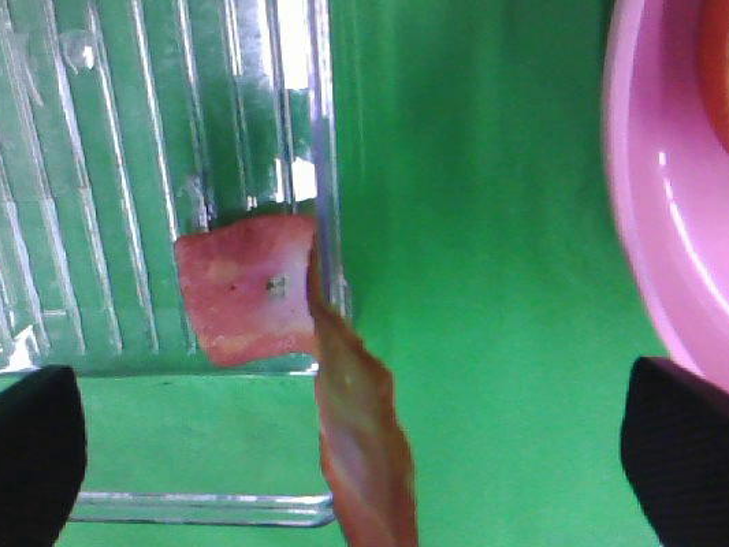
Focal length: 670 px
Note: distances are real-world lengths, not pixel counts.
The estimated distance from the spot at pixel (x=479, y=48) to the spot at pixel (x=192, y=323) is 10.5 centimetres.
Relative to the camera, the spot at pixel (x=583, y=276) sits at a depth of 18.1 centimetres.
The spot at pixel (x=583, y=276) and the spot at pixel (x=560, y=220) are 1.8 centimetres apart.
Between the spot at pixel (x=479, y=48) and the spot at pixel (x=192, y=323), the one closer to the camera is the spot at pixel (x=479, y=48).
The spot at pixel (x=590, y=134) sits 16.5 centimetres from the camera.
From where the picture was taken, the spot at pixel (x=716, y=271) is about 17.0 centimetres away.
